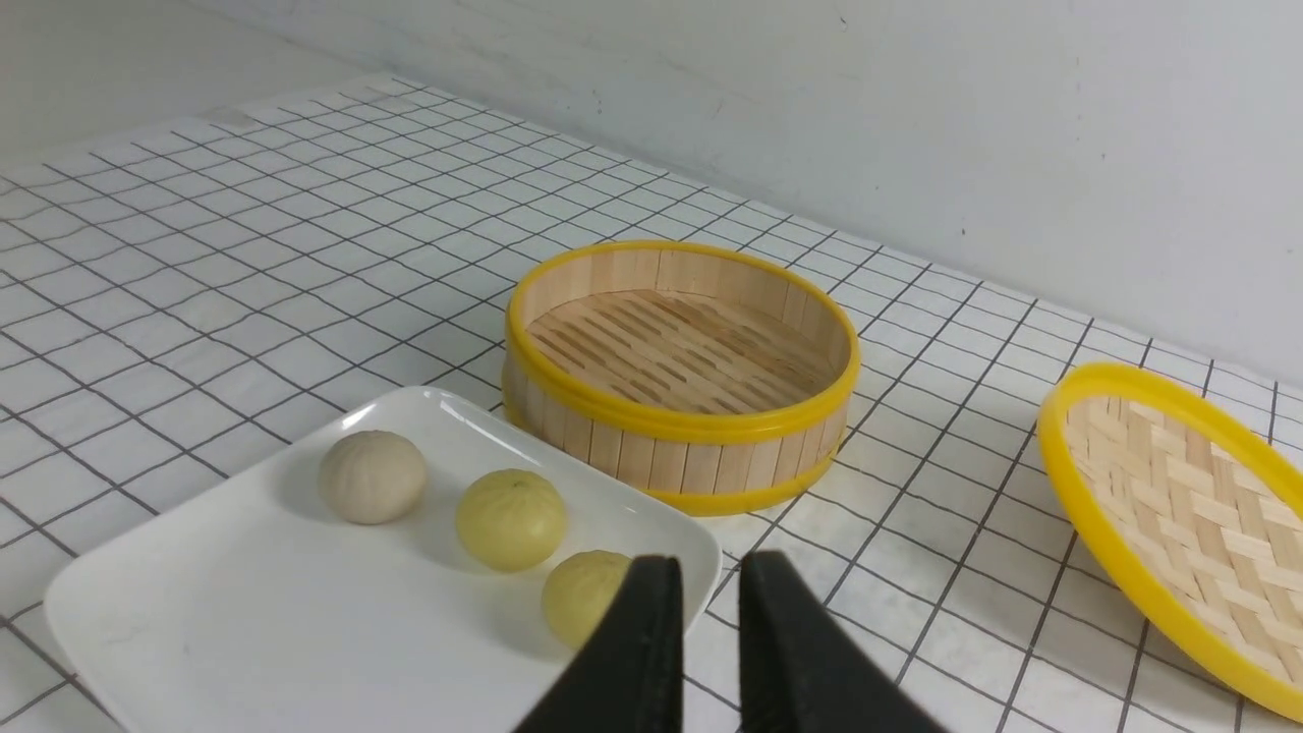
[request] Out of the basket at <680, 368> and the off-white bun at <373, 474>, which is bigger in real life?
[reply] basket
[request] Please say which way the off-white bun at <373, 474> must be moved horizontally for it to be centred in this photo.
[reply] right
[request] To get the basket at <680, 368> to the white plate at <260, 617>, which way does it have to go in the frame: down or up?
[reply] down
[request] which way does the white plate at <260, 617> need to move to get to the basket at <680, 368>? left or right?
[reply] right
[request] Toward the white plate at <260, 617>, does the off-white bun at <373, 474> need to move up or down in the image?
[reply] down
